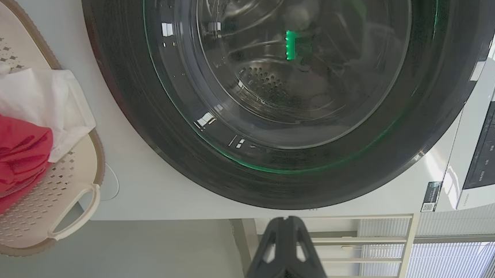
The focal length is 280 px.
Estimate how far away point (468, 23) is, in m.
0.28
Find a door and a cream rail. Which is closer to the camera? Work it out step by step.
Door: at (285, 180), depth ≈ 41.9 cm
Cream rail: at (377, 277), depth ≈ 180.7 cm
Depths: 41.9 < 180.7
Closer to the camera: door
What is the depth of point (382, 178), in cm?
40.3
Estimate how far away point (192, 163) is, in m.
0.41
